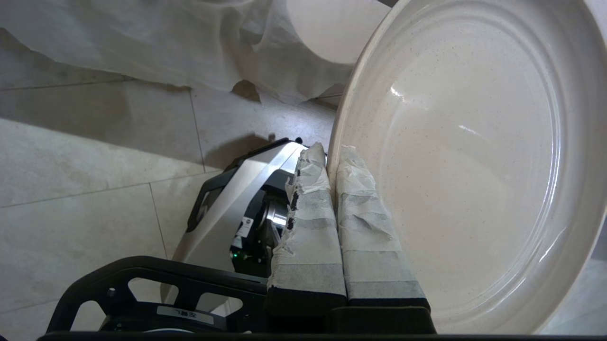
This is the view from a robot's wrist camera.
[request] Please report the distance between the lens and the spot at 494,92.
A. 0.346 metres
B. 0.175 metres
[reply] B.
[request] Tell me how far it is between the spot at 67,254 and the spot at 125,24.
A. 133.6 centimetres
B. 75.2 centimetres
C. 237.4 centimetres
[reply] B.
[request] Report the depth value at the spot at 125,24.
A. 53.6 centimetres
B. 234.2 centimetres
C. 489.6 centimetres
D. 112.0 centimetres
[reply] A.
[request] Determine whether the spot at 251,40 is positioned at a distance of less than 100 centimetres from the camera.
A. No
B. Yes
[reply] B.
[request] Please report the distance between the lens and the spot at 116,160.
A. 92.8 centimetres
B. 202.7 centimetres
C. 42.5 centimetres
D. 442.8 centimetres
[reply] A.
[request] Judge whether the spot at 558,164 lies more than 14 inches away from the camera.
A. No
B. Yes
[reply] A.
